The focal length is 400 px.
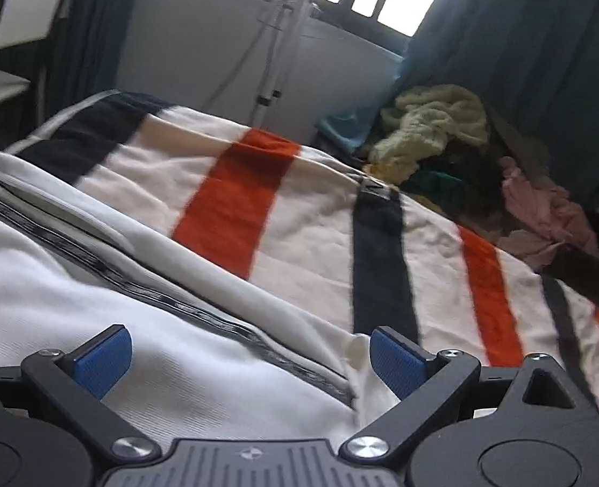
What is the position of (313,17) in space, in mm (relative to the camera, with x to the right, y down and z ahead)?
(82, -960, 1539)

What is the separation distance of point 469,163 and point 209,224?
3.922 ft

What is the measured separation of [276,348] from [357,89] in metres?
1.593

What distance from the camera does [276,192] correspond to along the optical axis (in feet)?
1.767

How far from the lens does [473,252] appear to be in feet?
2.202

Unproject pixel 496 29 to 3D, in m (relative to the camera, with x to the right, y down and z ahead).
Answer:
(0.874, -0.898, 1.411)

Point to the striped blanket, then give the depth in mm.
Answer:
(302, 204), 548 mm

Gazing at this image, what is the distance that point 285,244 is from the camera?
18.61 inches

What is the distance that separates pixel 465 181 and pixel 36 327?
4.571 feet

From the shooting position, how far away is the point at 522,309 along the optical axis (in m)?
0.604

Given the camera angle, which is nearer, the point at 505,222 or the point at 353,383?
the point at 353,383

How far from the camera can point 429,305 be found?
0.509m

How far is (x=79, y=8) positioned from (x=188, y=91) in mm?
644

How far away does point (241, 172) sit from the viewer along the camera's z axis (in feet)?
1.744

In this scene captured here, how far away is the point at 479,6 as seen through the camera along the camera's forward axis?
1.366 m

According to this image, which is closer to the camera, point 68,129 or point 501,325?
point 68,129

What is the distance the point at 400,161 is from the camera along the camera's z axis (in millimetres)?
1341

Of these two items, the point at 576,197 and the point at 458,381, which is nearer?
the point at 458,381
